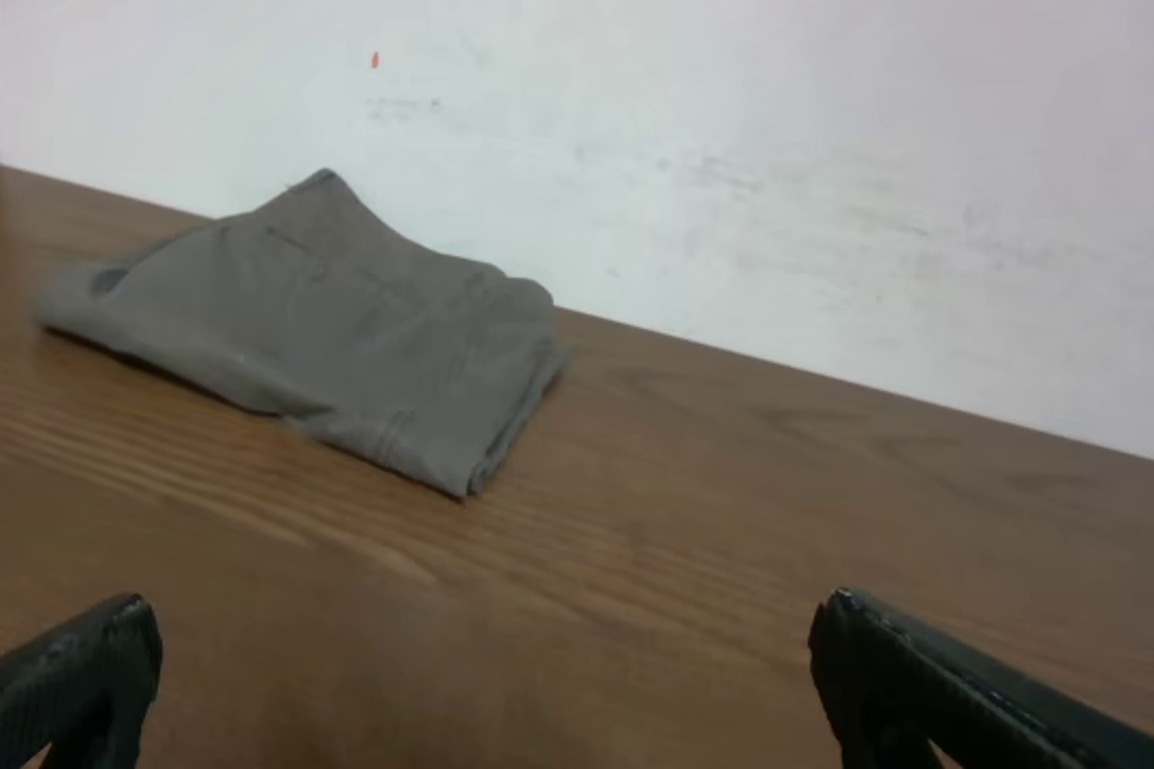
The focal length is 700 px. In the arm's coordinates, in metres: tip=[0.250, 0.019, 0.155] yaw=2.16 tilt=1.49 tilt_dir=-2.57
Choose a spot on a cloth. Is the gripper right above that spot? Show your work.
Cloth: at (362, 334)
Spot straight below the gripper: below the image
Gap right in the image ≈ -0.052 m
Gap up in the image ≈ 0.333 m
Image right, in the arm's axes = (cos(yaw), sin(yaw)) = (cos(2.16), sin(2.16)) = (-0.556, 0.831)
Image up, in the arm's axes = (-sin(yaw), cos(yaw)) = (-0.831, -0.556)
Move = gap right × image right + gap up × image up = -0.052 × (-0.556, 0.831) + 0.333 × (-0.831, -0.556) = (-0.248, -0.228) m
New position = tip + move = (0.250, 0.019) + (-0.248, -0.228) = (0.002, -0.209) m
Distance to move = √((-0.248)² + (-0.228)²) = 0.337 m
Lined up (within 0.02 m)? 0.337 ≥ 0.02, so no
